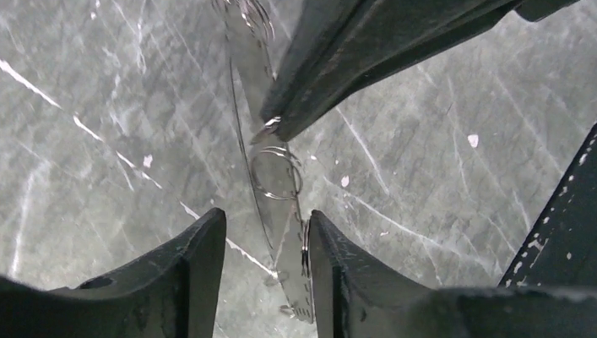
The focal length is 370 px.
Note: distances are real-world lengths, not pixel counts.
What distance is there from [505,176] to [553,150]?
4.7cm

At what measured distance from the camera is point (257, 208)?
258mm

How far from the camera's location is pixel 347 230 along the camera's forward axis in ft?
0.86

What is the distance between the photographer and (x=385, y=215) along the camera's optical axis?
0.27 metres

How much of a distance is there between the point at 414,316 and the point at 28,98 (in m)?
0.30

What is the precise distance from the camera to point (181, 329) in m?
0.08

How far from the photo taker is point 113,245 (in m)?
0.24

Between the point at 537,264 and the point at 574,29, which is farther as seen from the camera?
the point at 574,29

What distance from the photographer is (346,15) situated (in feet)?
0.27

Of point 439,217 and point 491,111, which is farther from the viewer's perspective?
point 491,111

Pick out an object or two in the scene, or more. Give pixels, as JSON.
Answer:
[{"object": "thin metal key", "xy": [296, 263]}, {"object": "small silver ring", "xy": [275, 174]}]

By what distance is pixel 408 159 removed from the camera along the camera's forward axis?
27.7 cm

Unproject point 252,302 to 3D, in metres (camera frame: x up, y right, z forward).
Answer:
(-0.091, -0.032, 0.246)

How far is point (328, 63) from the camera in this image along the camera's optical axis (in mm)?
91

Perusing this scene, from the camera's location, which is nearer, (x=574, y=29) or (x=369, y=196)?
(x=369, y=196)

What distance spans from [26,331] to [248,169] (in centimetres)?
22.6

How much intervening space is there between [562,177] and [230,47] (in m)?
0.28

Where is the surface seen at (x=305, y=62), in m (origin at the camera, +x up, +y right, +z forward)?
(0.028, 0.002, 0.095)
